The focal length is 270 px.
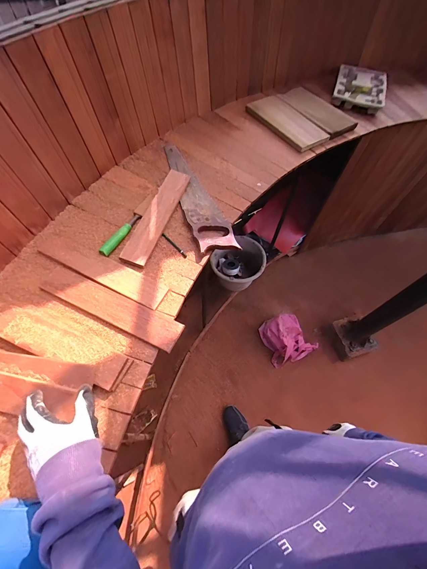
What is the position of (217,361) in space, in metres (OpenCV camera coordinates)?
(0.020, 0.393, 1.366)

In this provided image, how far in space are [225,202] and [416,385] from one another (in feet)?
4.318

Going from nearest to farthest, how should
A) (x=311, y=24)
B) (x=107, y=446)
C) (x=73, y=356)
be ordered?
(x=107, y=446) < (x=73, y=356) < (x=311, y=24)

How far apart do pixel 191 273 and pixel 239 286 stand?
0.792 metres

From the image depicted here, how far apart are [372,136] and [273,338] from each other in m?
0.957

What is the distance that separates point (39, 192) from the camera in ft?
2.157

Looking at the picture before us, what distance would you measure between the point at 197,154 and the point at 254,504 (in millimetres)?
894

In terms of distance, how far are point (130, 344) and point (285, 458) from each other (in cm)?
36.1

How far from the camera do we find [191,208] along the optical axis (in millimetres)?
737

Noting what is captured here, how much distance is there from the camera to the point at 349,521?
197mm

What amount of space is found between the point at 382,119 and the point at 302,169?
356mm

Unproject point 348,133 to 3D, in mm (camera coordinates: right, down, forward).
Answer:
(477, -533, 938)

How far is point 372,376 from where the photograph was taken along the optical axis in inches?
51.76

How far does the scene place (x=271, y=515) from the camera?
0.751ft

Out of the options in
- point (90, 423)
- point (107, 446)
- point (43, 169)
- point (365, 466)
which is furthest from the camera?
point (43, 169)

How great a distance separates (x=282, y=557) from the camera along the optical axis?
186 mm

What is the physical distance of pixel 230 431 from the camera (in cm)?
118.3

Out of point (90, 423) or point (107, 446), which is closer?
point (90, 423)

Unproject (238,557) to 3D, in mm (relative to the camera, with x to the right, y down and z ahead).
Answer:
(19, 204, 199)

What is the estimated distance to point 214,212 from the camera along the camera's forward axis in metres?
0.730

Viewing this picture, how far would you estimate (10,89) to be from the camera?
1.773ft

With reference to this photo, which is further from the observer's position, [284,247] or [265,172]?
[284,247]

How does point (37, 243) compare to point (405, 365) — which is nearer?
point (37, 243)
